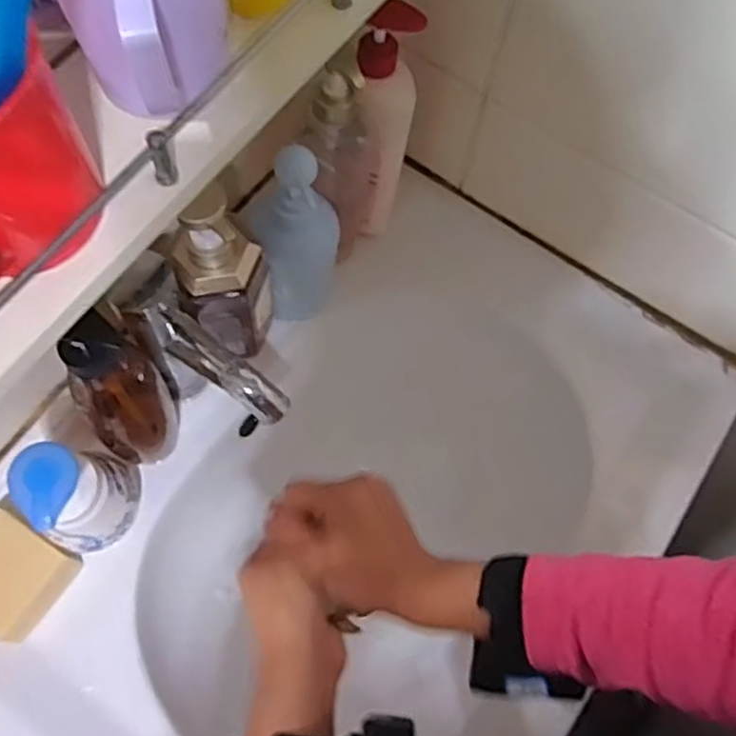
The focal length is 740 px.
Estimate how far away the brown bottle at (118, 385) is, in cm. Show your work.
Endpoints: (90, 309), (159, 461)
Actual size ≈ 11.9 cm
Size in pixels = √((159 - 90)² + (461 - 309)²) = 167 px
Distance = focal length · actual size / size in pixels = 740 · 11.9 / 167 = 52.7 cm
